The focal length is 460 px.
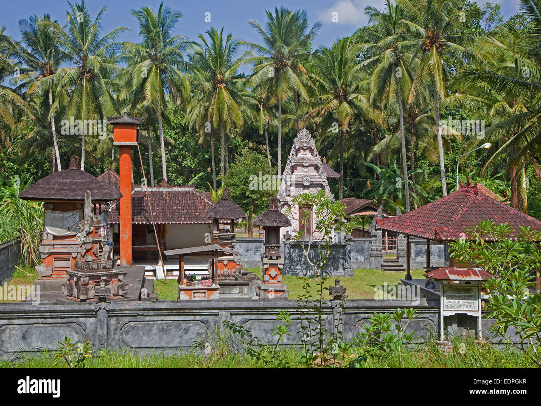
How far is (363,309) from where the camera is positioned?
8.90 metres

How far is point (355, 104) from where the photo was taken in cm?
3654

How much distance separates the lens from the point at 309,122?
37146mm

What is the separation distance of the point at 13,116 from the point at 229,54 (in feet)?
56.8

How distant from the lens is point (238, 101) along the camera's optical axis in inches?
1586

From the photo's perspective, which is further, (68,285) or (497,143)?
(497,143)

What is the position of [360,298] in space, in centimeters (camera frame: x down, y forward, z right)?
(366, 1780, 348)

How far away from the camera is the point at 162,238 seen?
24206 mm

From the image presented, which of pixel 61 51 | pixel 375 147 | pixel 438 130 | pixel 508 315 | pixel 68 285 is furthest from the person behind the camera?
pixel 375 147

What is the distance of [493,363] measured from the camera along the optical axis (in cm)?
722

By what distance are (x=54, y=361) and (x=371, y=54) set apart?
27.8 metres

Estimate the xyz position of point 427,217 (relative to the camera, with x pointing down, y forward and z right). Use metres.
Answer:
(0.48, 15.01, 5.08)

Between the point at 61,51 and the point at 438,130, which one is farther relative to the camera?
the point at 61,51

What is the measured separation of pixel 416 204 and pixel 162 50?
69.6ft

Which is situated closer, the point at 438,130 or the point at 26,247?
the point at 26,247

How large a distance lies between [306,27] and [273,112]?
1564 centimetres

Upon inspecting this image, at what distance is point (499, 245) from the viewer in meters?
7.21

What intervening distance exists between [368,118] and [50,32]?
77.6 feet

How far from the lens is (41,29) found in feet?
102

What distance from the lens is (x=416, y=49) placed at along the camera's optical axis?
2518 cm

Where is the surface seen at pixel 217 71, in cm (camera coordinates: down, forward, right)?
(-1047, 3705, -427)

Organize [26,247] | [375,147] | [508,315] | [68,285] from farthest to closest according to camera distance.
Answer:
1. [375,147]
2. [26,247]
3. [68,285]
4. [508,315]

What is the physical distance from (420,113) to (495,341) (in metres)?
30.9
